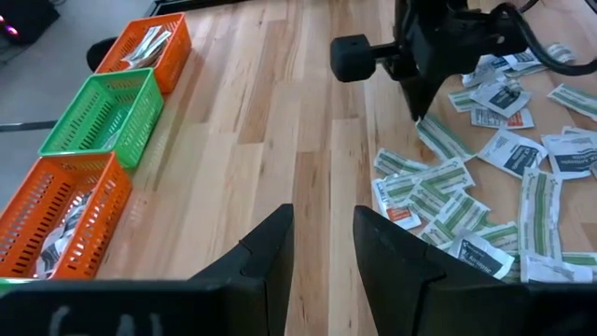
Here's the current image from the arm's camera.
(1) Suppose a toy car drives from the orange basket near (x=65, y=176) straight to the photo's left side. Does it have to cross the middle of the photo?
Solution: no
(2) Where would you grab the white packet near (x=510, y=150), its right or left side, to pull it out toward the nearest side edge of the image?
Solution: right
